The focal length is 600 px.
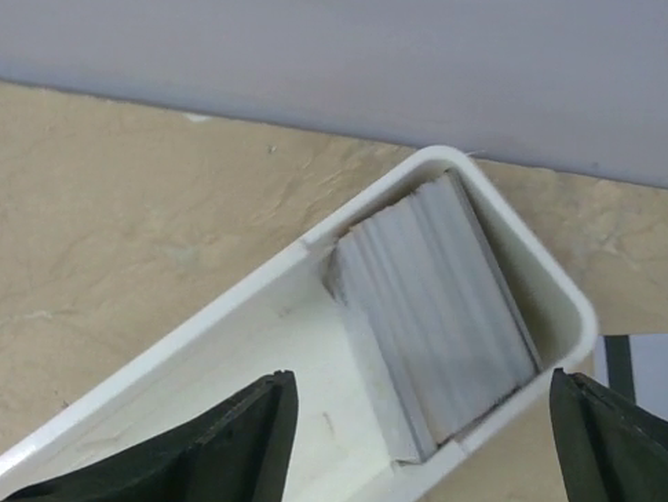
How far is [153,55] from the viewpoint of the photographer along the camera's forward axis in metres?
0.29

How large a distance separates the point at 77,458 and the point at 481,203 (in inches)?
7.62

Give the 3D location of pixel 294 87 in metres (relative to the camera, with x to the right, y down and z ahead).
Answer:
(-0.017, -0.076, 0.284)

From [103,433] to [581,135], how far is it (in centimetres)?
24.4

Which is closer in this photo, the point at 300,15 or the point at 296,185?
the point at 300,15

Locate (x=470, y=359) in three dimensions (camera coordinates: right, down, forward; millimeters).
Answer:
(50, 40, 215)

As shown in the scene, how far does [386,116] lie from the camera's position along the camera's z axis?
0.928 ft

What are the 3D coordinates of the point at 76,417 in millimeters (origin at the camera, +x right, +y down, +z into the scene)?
(-87, 57, 221)

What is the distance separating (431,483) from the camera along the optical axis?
0.668 feet

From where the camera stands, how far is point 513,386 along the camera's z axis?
212 mm

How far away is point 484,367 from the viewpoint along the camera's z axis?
21.4cm

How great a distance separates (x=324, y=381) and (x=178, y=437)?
16.8 centimetres

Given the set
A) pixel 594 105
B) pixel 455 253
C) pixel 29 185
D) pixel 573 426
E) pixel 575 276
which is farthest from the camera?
pixel 29 185

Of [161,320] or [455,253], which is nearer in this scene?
[455,253]

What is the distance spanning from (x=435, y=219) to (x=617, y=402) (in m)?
0.13

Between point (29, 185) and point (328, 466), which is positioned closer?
point (328, 466)

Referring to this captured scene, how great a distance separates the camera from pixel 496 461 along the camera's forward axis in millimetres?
259

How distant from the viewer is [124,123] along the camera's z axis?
11.94 inches

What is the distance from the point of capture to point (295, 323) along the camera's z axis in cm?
27.3

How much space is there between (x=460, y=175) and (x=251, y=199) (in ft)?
0.35

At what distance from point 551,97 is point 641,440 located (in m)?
0.20

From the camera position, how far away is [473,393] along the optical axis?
0.21m

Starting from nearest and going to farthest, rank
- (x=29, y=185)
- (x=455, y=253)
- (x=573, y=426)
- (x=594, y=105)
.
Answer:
(x=573, y=426) → (x=455, y=253) → (x=594, y=105) → (x=29, y=185)
